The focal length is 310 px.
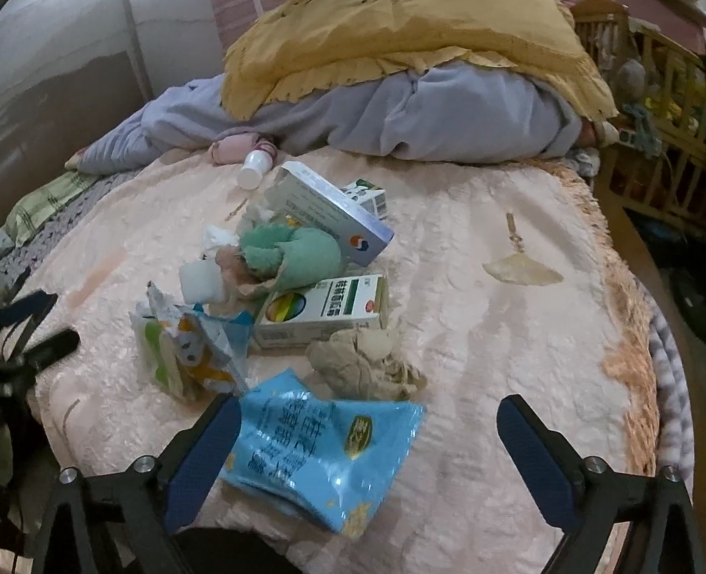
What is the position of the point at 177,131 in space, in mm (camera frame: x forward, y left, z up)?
(650, 453, 407)

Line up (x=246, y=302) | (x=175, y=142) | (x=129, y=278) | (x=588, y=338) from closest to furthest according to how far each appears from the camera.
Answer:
1. (x=588, y=338)
2. (x=246, y=302)
3. (x=129, y=278)
4. (x=175, y=142)

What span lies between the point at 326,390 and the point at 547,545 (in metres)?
0.17

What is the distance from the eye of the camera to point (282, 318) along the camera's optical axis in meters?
0.23

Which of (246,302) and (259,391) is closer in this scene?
(259,391)

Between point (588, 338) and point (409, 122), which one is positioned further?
point (409, 122)

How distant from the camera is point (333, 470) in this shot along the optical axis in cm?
13.9

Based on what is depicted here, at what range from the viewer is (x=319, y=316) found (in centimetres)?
22.7

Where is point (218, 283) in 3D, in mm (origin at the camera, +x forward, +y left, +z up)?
(265, 121, 5)

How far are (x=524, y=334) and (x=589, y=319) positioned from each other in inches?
2.56

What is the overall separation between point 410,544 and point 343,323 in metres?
0.15

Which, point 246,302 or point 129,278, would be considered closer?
point 246,302

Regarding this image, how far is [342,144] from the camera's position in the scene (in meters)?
0.47

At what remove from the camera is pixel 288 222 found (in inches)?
11.79

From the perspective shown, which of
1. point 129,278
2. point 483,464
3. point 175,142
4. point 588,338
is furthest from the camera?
point 175,142

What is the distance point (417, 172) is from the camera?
1.351 feet

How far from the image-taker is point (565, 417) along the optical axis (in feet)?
0.50

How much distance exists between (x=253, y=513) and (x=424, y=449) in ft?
0.36

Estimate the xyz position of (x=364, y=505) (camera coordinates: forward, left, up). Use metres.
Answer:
(0.119, -0.005, -0.099)

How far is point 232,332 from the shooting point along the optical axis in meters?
0.22

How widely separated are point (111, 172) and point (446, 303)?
126.6cm

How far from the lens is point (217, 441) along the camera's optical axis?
0.09m

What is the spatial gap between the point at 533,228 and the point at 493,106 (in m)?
0.16
